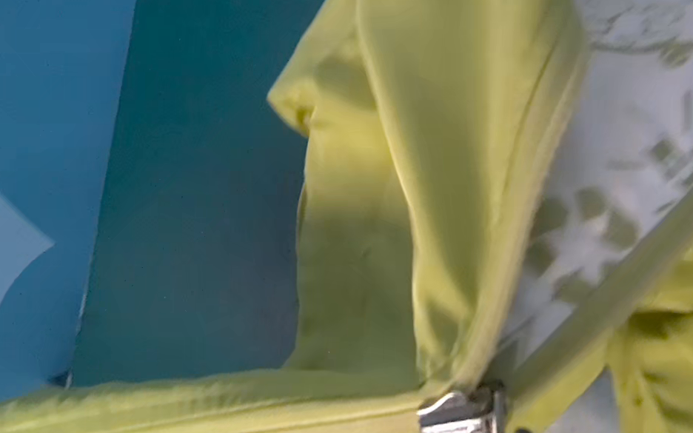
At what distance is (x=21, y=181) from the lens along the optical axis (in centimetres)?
68.5

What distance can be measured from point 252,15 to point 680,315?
1.419 ft

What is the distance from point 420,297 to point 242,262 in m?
0.358

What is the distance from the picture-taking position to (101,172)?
28.32 inches

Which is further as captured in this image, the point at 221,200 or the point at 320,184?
the point at 221,200

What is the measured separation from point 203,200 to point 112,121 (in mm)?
250

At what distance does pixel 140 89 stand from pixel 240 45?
187 mm

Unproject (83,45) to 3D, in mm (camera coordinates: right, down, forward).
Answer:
(-288, -189, 676)

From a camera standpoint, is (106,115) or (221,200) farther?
(106,115)

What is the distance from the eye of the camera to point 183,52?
0.578m

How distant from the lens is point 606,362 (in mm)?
217

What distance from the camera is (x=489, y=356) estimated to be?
0.387ft

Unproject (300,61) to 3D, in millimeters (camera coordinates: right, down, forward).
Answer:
(-24, -86, 307)

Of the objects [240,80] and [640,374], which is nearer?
[640,374]

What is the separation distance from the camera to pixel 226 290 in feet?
1.617

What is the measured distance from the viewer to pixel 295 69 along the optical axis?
1.020 feet

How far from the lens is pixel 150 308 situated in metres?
0.587
